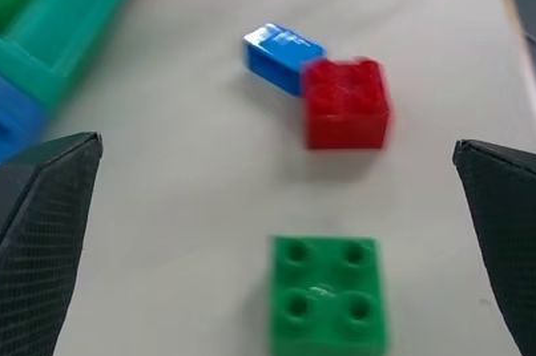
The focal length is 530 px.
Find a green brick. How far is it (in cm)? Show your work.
Pixel: (329, 322)
Edge pixels: (272, 301), (384, 303)
Size in pixels = √((384 - 272)² + (303 - 301)²) = 112 px
True size ≈ 3.0 cm
Distance from the camera = focal length · true size / size in pixels = 530 · 3.0 / 112 = 14.2 cm
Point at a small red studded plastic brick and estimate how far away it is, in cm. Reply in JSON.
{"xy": [346, 105], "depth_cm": 20.0}
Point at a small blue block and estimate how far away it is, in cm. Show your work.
Pixel: (275, 49)
Edge pixels: (265, 79), (292, 32)
Size in pixels = √((292 - 265)² + (79 - 32)²) = 54 px
True size ≈ 2.5 cm
Distance from the camera = focal length · true size / size in pixels = 530 · 2.5 / 54 = 24.5 cm
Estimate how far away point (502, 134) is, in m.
0.211
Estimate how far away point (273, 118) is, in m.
0.225
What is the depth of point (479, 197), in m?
0.096
